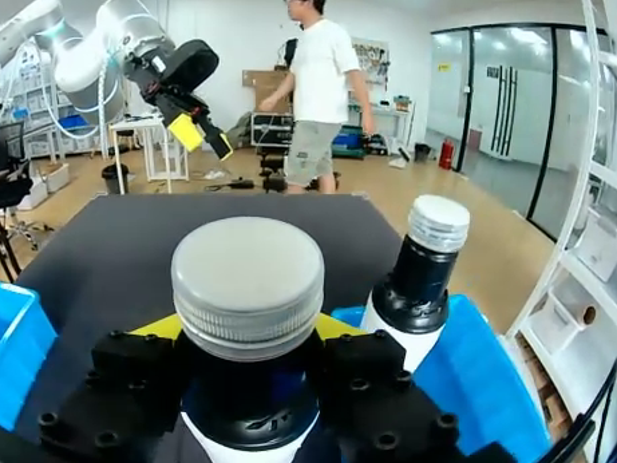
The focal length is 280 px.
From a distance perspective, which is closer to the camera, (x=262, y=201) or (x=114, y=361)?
(x=114, y=361)

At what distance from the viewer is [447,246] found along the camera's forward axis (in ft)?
0.506

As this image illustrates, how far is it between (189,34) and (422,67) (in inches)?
149.41

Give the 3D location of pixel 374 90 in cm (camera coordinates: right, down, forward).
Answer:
(113.2, -222.7, 408.6)

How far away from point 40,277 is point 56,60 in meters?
0.466

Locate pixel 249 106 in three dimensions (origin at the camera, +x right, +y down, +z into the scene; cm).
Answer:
(-82.5, -184.2, 381.3)

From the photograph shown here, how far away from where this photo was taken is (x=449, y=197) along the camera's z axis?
2.916 metres

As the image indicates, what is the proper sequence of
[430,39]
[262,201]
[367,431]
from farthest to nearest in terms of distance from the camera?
[430,39] → [262,201] → [367,431]

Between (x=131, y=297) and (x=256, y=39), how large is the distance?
4.187 meters

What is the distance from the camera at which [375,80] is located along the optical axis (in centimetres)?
401.8

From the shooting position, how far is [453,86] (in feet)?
11.984

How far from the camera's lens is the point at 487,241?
213.7 centimetres

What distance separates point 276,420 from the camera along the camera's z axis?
8.6 centimetres

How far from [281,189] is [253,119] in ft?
4.678

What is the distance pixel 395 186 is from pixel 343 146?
1.214m

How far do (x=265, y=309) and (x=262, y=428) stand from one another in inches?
2.25

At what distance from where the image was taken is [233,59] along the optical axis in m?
3.431

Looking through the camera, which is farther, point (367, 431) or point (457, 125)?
point (457, 125)

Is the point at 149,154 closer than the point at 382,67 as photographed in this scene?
Yes

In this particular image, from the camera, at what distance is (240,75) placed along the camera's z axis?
357.1 centimetres

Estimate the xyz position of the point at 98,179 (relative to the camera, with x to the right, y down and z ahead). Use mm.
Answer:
(-2283, -543, 2447)

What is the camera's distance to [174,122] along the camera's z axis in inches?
10.67

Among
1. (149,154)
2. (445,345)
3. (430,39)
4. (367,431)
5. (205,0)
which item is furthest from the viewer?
(430,39)
